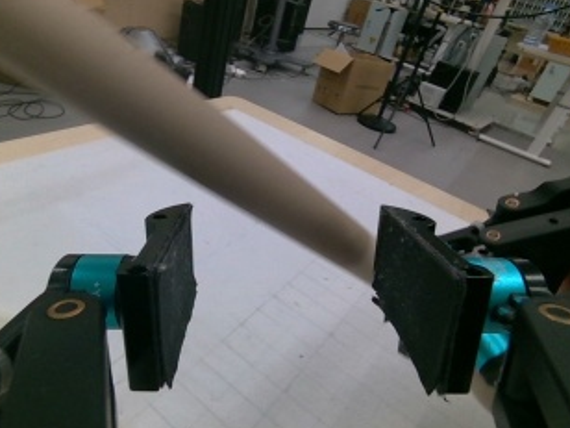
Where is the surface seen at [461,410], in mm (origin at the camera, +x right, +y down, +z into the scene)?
(108, 121, 257)

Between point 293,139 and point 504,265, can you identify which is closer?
point 504,265

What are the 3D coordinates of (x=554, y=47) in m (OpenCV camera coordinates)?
(1.810, -1.127, 2.896)

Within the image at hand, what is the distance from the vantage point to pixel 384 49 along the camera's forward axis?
3.806 meters

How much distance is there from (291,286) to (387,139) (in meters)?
2.602

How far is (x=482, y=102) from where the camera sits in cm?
412.4

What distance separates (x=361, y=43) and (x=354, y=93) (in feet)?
4.218

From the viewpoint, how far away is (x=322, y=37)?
4.846 meters

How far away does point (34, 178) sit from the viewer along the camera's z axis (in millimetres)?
332

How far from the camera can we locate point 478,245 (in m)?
0.165

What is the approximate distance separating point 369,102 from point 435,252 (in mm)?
3111

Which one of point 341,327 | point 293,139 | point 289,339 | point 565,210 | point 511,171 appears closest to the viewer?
point 565,210

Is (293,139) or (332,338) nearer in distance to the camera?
(332,338)

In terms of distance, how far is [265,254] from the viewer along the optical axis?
0.332 meters

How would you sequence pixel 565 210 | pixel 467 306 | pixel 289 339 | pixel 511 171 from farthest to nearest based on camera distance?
pixel 511 171 > pixel 289 339 > pixel 565 210 > pixel 467 306

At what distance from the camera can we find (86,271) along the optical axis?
0.252 ft

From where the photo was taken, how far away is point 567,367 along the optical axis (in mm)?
58

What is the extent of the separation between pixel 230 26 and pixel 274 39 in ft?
7.975

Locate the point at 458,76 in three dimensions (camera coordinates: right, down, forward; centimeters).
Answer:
(137.6, -109.9, 336.2)

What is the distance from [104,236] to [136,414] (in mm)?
146

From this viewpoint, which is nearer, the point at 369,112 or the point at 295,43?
the point at 369,112

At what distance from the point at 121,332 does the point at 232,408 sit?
0.261 ft

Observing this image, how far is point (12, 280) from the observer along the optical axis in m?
0.240
